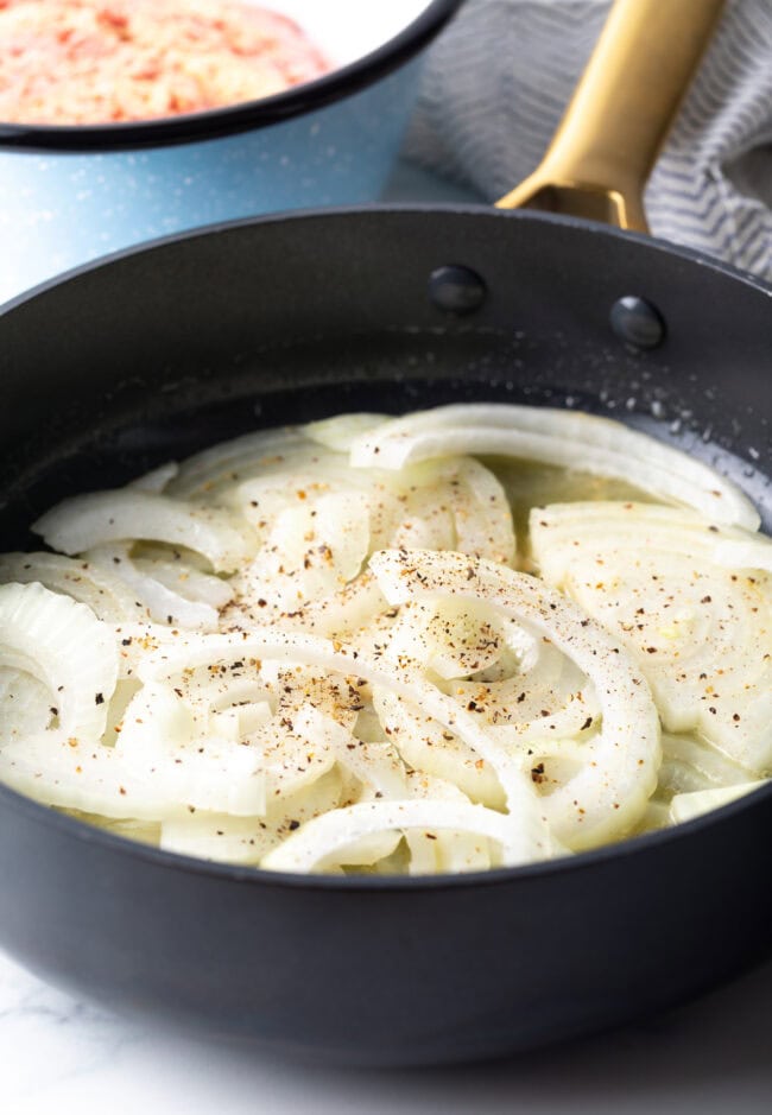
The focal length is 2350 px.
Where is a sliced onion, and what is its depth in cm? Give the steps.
Location: (377, 675)
Endpoints: (188, 639), (540, 803)
Size in the image = √((540 - 188)² + (803 - 639)²) = 388 px
Real size ≈ 9.0 cm
Distance from the camera = focal length × real size / size in the image = 2350 × 9.0 / 388 = 54.5 cm
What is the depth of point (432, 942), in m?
0.452
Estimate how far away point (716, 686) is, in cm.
56.8
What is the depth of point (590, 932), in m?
0.460
